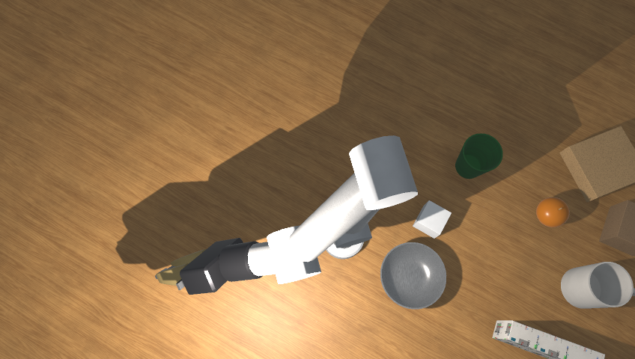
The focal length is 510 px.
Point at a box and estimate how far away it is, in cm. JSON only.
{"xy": [601, 163], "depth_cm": 113.1}
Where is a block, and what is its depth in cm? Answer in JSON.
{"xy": [432, 219], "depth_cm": 108.2}
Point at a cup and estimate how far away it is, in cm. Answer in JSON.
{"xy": [478, 155], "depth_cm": 116.1}
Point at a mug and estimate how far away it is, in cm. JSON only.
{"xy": [602, 283], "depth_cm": 109.1}
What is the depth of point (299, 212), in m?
1.138
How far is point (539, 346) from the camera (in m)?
0.982
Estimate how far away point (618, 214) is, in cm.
109.6
